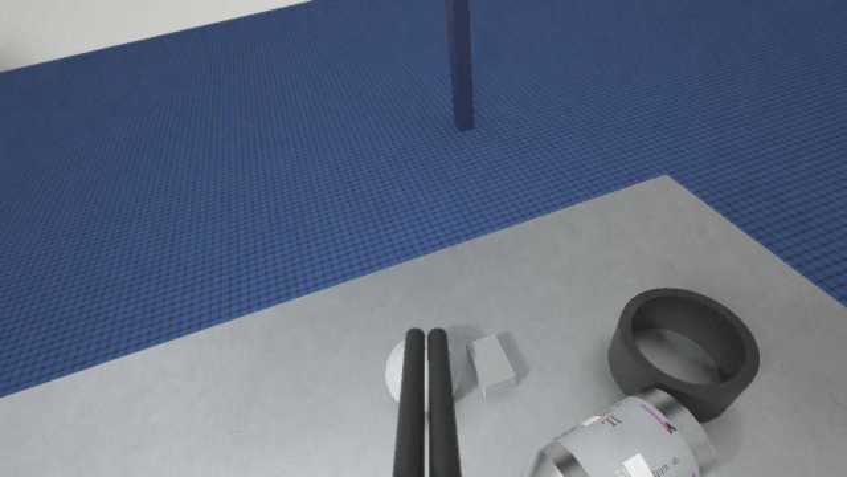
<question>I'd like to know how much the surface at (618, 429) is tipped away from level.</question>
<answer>about 22 deg</answer>
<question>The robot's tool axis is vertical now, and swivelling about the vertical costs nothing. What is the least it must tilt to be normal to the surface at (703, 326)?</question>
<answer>about 90 deg</answer>
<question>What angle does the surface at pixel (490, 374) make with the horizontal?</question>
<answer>about 0 deg</answer>
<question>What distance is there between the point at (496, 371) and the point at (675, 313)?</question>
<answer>about 16.0 cm</answer>
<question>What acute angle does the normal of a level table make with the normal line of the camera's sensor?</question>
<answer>about 45 deg</answer>
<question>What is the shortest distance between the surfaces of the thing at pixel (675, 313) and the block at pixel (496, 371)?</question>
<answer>about 8.1 cm</answer>
